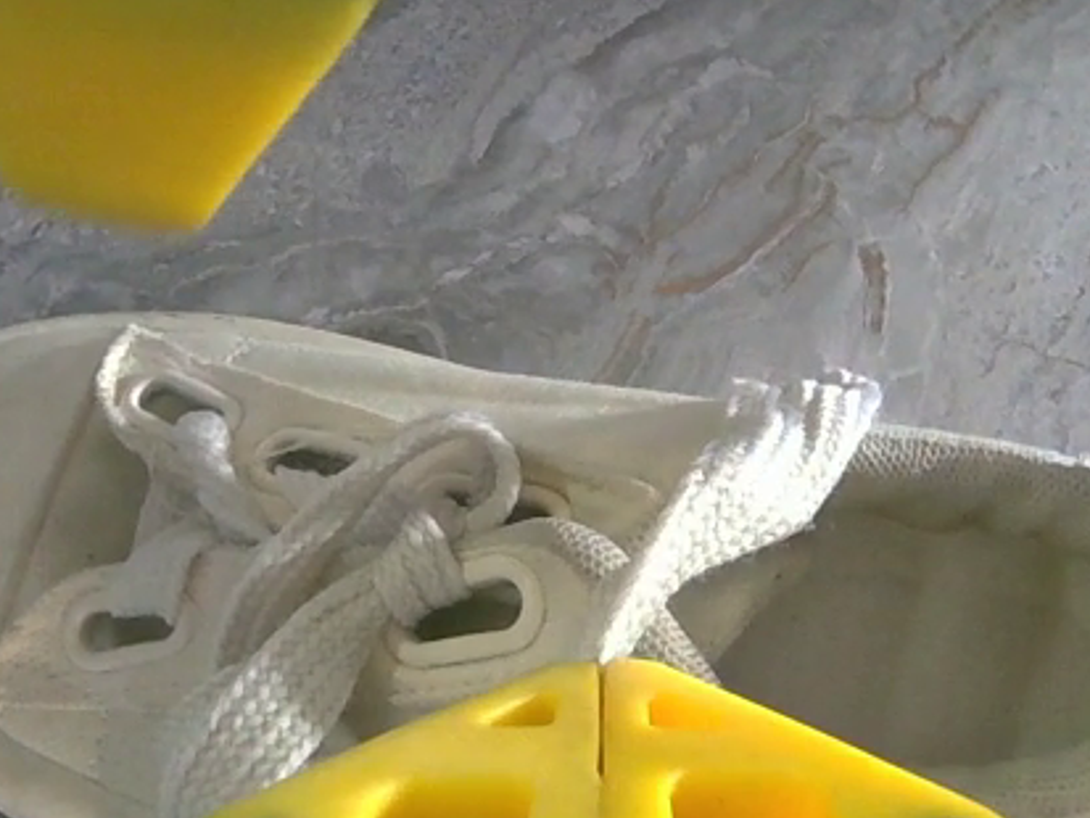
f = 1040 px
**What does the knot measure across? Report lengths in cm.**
1.1 cm

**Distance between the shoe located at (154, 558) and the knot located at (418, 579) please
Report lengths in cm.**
5.4 cm

